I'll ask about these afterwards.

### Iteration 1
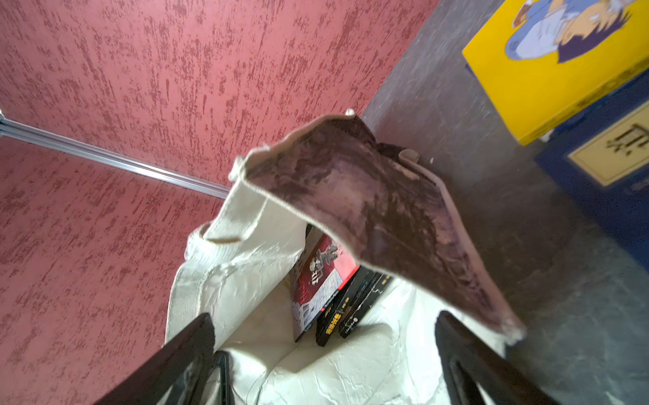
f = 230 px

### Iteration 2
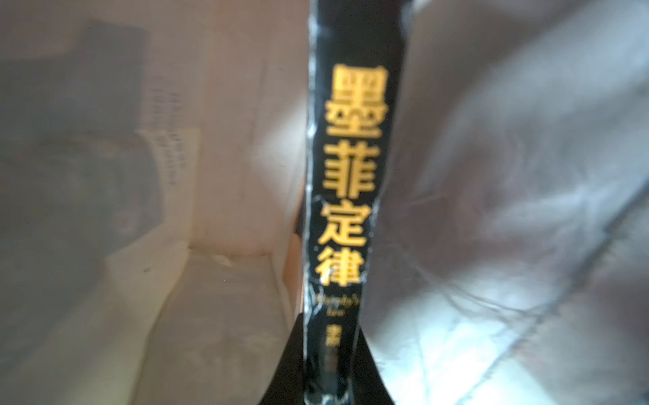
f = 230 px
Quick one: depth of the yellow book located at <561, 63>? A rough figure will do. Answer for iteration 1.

That's 18 centimetres.

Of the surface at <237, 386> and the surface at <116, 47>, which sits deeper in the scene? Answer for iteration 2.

Farther: the surface at <237, 386>

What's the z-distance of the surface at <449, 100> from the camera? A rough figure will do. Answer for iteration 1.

32 centimetres, roughly.

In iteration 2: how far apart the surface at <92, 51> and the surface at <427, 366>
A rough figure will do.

The distance is about 28 centimetres.

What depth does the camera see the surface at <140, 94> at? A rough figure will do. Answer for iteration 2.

About 18 centimetres.

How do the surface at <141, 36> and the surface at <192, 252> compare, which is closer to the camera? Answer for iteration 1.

Looks like the surface at <192, 252>.

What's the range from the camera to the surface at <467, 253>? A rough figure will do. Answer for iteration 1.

Somewhere near 15 centimetres.

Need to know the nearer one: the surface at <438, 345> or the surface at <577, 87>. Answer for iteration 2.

the surface at <577, 87>

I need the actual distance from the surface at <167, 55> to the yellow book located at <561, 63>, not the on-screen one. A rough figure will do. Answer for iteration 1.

About 67 centimetres apart.

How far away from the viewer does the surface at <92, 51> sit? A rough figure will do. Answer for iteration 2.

Roughly 14 centimetres from the viewpoint.

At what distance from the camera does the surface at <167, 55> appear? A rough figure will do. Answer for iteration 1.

Depth: 52 centimetres.

